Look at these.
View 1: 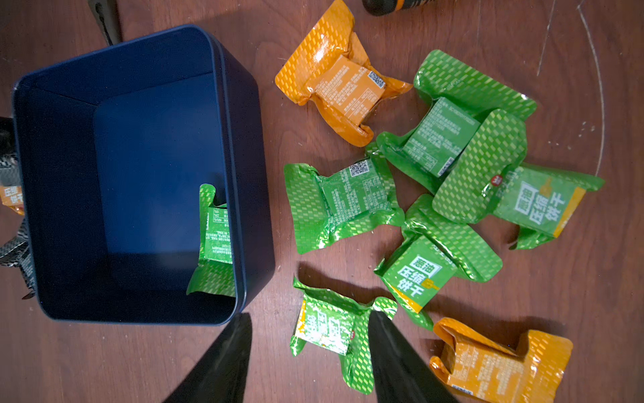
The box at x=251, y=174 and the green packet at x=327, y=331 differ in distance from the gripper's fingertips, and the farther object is the box.
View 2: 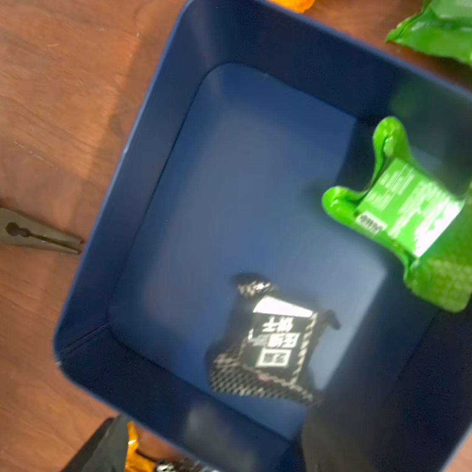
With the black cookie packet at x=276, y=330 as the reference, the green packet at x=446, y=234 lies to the right in the picture.
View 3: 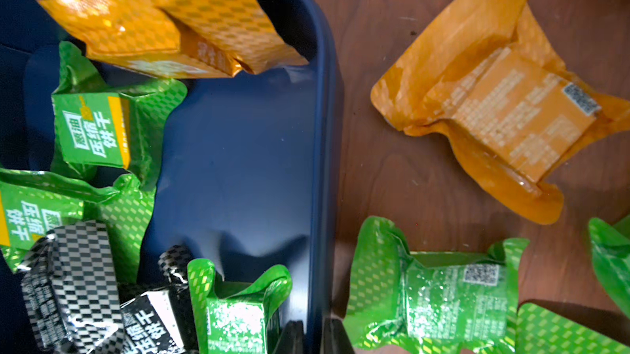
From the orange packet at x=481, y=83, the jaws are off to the left as seen in the photo.
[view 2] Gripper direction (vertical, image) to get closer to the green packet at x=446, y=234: up.
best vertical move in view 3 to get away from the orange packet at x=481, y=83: down
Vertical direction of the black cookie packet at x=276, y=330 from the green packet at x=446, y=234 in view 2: down
